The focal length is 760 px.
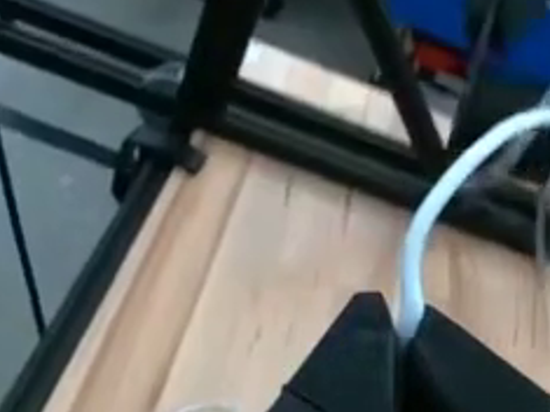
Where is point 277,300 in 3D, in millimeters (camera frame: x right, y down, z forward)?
(3, 63, 506)

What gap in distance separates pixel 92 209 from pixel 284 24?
109.6cm

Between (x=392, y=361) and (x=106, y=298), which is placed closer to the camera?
(x=392, y=361)

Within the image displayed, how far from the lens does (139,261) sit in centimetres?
49.6

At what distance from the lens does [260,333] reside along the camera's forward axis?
0.481 m

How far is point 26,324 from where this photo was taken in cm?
133.1

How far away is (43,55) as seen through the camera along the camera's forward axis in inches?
24.23

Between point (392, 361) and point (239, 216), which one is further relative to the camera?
point (239, 216)

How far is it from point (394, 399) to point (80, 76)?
22.73 inches

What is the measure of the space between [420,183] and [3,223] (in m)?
1.065

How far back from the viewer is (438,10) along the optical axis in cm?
190.2

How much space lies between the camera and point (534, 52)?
1.916 metres

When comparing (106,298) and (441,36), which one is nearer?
(106,298)

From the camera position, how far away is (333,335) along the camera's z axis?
0.298 feet

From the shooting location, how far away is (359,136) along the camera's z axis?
0.658 metres

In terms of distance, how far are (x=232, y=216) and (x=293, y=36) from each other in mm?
1898

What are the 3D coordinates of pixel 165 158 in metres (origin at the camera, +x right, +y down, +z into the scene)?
(-0.081, -0.036, 0.577)
